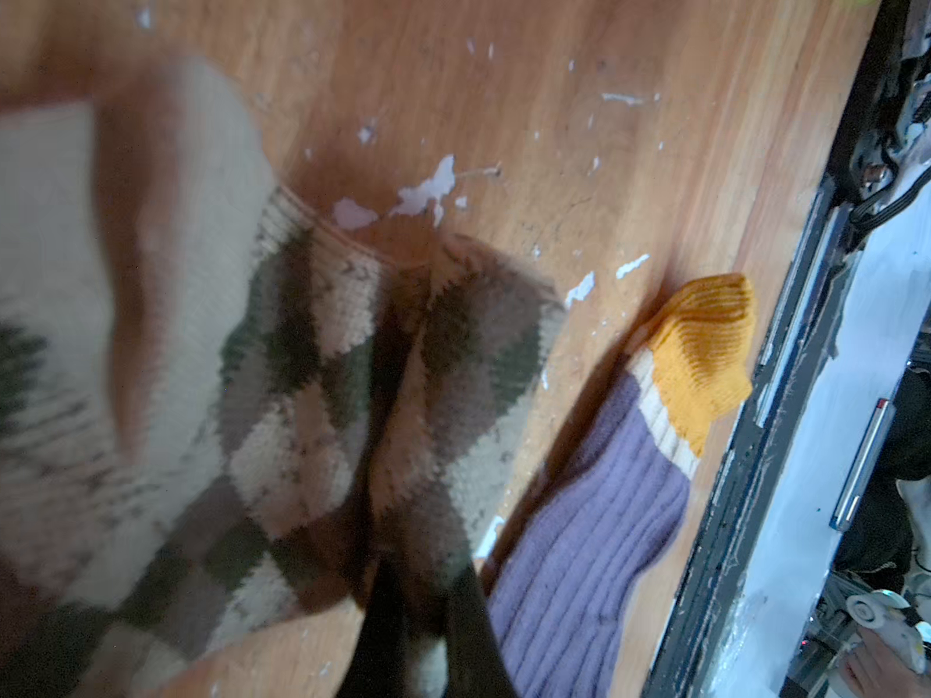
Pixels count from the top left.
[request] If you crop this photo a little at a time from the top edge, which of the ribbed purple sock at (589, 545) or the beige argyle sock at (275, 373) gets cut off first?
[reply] The beige argyle sock.
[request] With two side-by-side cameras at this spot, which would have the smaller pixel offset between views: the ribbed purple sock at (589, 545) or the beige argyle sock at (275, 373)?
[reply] The ribbed purple sock.
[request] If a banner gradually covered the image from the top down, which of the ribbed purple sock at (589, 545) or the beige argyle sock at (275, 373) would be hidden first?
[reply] The beige argyle sock.
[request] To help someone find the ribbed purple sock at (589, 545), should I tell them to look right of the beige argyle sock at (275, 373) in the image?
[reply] Yes.
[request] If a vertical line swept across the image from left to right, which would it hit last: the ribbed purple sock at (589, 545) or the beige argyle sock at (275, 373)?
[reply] The ribbed purple sock.
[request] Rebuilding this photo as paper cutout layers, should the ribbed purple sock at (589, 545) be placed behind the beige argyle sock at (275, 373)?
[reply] Yes.
